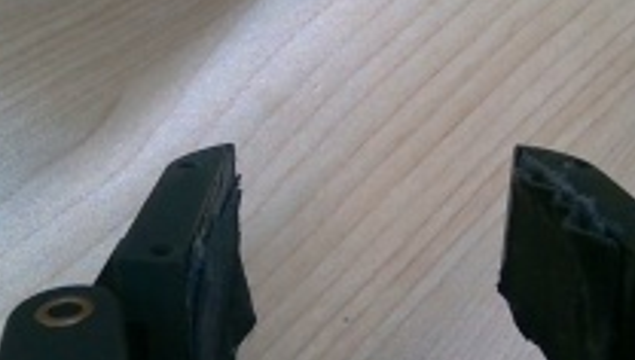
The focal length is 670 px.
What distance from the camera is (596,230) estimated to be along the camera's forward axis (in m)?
0.079

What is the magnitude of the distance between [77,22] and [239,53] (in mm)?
36

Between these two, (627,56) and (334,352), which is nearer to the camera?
(334,352)

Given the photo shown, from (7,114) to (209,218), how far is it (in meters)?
0.073

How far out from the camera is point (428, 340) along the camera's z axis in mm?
151

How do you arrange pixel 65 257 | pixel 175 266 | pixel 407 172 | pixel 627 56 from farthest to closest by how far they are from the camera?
pixel 627 56 → pixel 407 172 → pixel 65 257 → pixel 175 266

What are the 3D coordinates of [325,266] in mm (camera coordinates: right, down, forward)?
(2, 19, 148)

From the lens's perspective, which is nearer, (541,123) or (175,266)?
(175,266)

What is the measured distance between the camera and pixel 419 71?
0.545 feet

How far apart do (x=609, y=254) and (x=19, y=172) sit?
4.39 inches

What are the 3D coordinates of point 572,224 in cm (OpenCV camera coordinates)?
(3.1, 0.5, 8.2)

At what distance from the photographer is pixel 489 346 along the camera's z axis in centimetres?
15.4

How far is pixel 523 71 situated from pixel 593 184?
0.093m

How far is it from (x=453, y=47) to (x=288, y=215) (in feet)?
0.206

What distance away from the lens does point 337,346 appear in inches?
5.69

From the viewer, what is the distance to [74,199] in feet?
0.447

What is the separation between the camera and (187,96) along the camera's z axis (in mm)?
148

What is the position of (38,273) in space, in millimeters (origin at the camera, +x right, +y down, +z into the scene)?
(-56, 19, 131)

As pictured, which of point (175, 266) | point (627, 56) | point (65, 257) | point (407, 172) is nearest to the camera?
point (175, 266)

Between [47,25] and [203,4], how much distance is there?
0.114 feet

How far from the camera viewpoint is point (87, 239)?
13.5 cm

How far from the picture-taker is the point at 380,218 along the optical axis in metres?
0.154

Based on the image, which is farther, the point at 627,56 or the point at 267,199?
the point at 627,56
